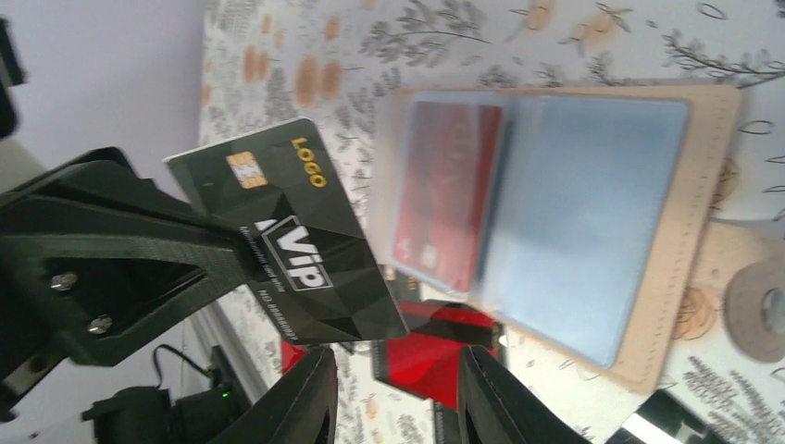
Query: If the red card at (444, 194) and the black VIP credit card at (287, 240) are sorted by x with reverse=True, which ends up last, the black VIP credit card at (287, 240) or the red card at (444, 194)?
(A) the red card
(B) the black VIP credit card
Result: B
Query: Moving at the same steady speed straight from the camera, which could the gripper reach last, the red card at (444, 194) or the black VIP credit card at (287, 240)?
(A) the black VIP credit card
(B) the red card
Result: B
Query: As the camera sees it, on which side, left or right, is the red card at (444, 194) free to be touched without a sideways swipe also catching the black VIP credit card at (287, 240)?
(A) right
(B) left
Result: A
Query: If the robot kept only the right half of the image, would the part of the card holder at (713, 120) still be visible?
(A) yes
(B) no
Result: A
Query: If a lamp at the camera lit two equally pale objects, which would get more light, the red card at (444, 194) or the black VIP credit card at (287, 240)?
(A) the black VIP credit card
(B) the red card
Result: A
